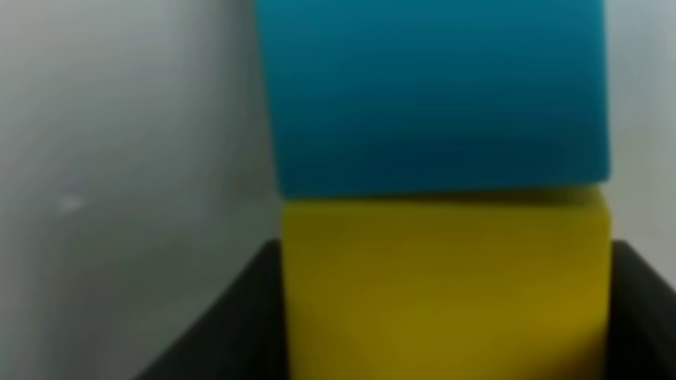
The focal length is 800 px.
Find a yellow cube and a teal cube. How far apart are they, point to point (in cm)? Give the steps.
Yellow cube: pixel (448, 308), depth ≈ 9.8 cm
Teal cube: pixel (427, 10), depth ≈ 9.2 cm
Offset across the image ≈ 3.6 cm
Depth offset = 9.8 - 9.2 = 0.6 cm
Straight-line distance = sqrt(offset across the image^2 + depth offset^2) = sqrt(3.6^2 + 0.6^2) = 3.6 cm
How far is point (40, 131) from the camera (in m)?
0.141
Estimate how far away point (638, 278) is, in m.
0.102
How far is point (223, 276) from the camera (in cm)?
14.5
